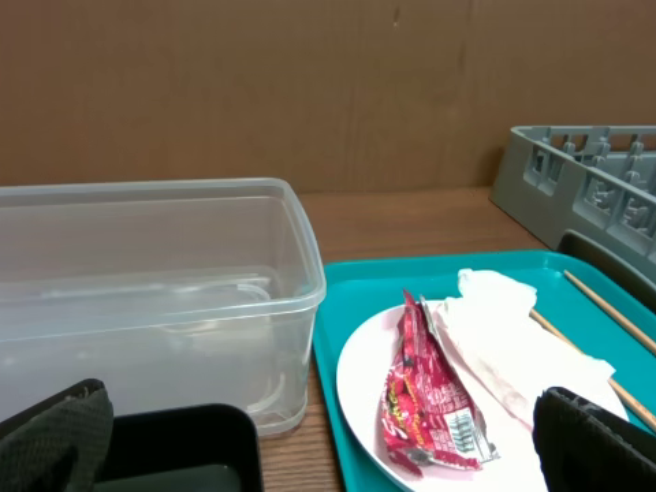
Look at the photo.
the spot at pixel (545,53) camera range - 59 centimetres
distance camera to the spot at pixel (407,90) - 58 centimetres
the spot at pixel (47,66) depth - 49 centimetres
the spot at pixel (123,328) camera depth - 21 centimetres
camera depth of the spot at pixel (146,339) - 22 centimetres
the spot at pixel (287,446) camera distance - 28 centimetres
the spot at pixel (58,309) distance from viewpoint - 37 centimetres
